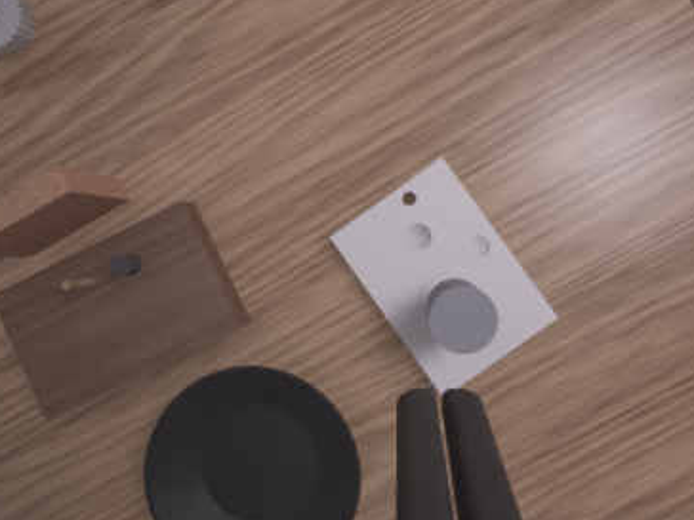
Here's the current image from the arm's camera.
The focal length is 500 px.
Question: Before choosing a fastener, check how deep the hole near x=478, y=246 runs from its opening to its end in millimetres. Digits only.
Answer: 5

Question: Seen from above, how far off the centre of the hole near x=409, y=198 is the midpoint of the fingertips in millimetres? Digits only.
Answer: 60

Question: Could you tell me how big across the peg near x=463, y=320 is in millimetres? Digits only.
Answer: 42

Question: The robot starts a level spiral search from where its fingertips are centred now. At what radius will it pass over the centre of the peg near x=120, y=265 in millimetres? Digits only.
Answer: 208

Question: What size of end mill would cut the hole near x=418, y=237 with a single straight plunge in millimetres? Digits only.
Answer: 19

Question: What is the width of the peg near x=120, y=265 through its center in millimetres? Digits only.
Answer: 16

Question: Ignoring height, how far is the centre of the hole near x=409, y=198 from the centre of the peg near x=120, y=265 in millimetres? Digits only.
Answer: 207

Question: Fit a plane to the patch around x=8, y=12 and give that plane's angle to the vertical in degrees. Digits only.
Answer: 89

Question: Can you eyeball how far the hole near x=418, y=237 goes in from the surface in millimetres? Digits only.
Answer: 8

